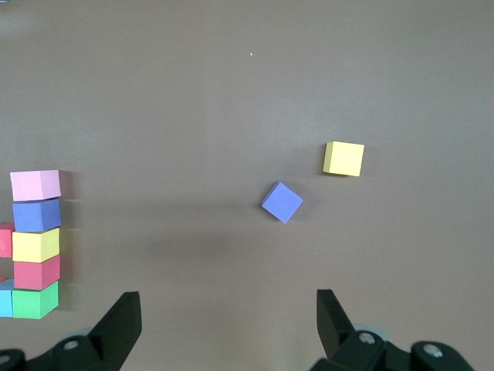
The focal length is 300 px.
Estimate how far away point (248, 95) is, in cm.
63.4
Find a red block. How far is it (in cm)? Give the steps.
Location: (8, 228)
Edge pixels: (7, 222), (7, 256)
Apparent size = 256 - 222 = 34 px
Real size ~ 7.4 cm
Distance = focal length * real size / apparent size = 300 * 7.4 / 34 = 65.3 cm
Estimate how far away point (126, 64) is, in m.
0.636
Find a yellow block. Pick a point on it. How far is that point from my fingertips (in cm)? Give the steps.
Where the fingertips would meet: at (229, 295), depth ~ 16.4 cm
Yellow block: at (35, 247), depth ~ 61.8 cm
Ahead = object depth - fingertip depth = 61.8 - 16.4 = 45.4 cm
Right of the fingertips ~ -43.6 cm
Down from the fingertips ~ 6.8 cm
Straight-line distance = sqrt(ahead**2 + right**2 + down**2) = sqrt(45.4**2 + (-43.6)**2 + 6.8**2) = 63.3 cm
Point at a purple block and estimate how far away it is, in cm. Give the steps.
Location: (282, 201)
Edge pixels: (269, 192), (294, 211)
Apparent size = sqrt((294 - 269)**2 + (211 - 192)**2) = 31 px
Real size ~ 6.3 cm
Distance = focal length * real size / apparent size = 300 * 6.3 / 31 = 61.0 cm
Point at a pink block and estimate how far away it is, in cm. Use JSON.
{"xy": [32, 276], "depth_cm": 62.6}
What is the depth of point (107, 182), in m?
0.665
